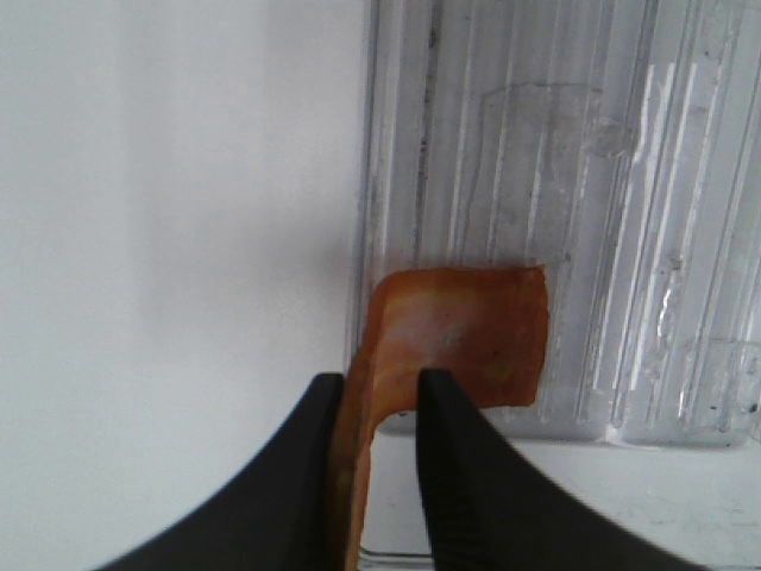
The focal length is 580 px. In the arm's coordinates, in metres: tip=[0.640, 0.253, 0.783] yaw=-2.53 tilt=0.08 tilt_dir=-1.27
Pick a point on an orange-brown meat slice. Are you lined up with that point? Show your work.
Orange-brown meat slice: at (458, 332)
Spot straight below the gripper: (371, 324)
Gap right in the picture ≈ 0.026 m
Gap up in the picture ≈ -0.003 m
Picture right, in the arm's axes = (cos(yaw), sin(yaw)) = (cos(-2.53), sin(-2.53)) = (-0.819, -0.574)
Picture up, in the arm's axes = (-sin(yaw), cos(yaw)) = (0.574, -0.819)
Move = gap right × picture right + gap up × picture up = 0.026 × (-0.819, -0.574) + (-0.003) × (0.574, -0.819) = (-0.023, -0.012) m
New position = tip + move = (0.640, 0.253) + (-0.023, -0.012) = (0.617, 0.241) m
Distance to move = √((-0.023)² + (-0.012)²) = 0.026 m
Lined up (within 0.02 m)? 0.026 ≥ 0.02, so no
